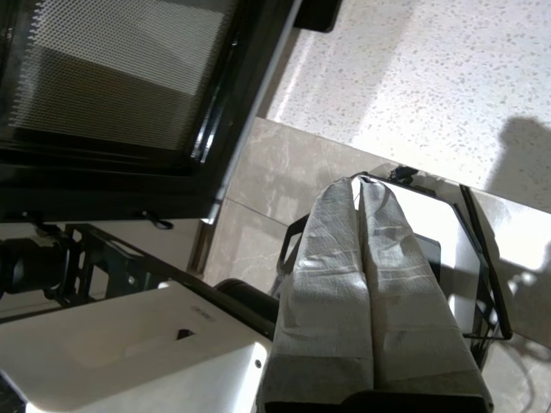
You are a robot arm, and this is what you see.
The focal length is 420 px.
Compute the depth difference, the spot at pixel column 270, row 198 minus the spot at pixel column 503, row 11.
a. 1090 millimetres
b. 1960 millimetres

a

The spot at pixel column 448, row 79 is how far from the camera?
a. 608 millimetres
b. 99 millimetres
c. 332 millimetres
d. 181 millimetres

c

distance from camera to the spot at pixel column 255, row 188?
a. 668 millimetres
b. 1424 millimetres

b

